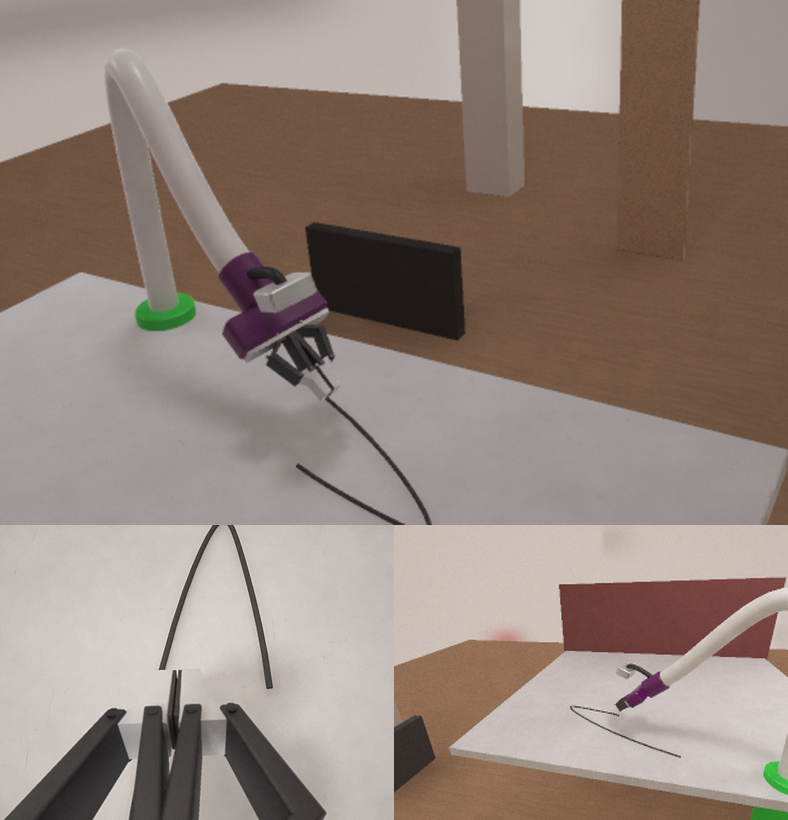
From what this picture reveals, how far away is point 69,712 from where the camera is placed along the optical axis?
0.184 metres

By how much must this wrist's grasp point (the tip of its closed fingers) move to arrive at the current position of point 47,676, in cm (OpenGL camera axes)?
(-12.5, 0.4, -7.9)

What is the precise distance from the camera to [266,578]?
20.7 centimetres

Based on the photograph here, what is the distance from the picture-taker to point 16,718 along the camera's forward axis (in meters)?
0.187

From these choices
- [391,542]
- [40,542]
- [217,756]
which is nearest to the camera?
[217,756]

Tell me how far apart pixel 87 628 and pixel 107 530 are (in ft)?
0.406

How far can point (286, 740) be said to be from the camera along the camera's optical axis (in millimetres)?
163

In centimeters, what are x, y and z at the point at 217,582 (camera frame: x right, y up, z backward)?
(2.0, 8.8, -21.1)

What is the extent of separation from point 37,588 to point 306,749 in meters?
0.296

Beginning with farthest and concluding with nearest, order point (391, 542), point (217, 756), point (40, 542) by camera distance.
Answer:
point (40, 542), point (391, 542), point (217, 756)

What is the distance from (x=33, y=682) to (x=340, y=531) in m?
0.327

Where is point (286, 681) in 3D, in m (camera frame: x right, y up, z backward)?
(0.073, -0.007, -0.177)

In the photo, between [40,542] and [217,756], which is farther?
[40,542]

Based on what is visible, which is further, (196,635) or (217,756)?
(196,635)

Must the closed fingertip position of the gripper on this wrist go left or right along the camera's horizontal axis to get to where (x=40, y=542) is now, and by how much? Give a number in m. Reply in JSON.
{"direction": "left", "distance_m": 0.168}

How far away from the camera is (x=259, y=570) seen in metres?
0.211

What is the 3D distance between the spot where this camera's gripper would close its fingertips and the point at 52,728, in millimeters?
135

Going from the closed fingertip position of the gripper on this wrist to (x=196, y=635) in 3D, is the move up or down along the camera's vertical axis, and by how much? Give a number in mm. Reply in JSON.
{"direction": "up", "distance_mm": 41}

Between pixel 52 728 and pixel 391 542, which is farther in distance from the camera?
pixel 391 542

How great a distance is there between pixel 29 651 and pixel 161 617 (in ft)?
0.423

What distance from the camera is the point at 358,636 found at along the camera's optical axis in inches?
7.19

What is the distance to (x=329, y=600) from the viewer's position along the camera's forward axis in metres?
0.195

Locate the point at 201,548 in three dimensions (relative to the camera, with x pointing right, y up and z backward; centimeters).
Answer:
(0.5, 12.5, -21.8)

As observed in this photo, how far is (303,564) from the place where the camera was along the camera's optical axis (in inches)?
8.21

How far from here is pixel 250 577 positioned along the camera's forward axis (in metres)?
0.209

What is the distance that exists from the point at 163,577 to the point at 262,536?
110 mm

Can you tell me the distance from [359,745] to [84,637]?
0.246 m
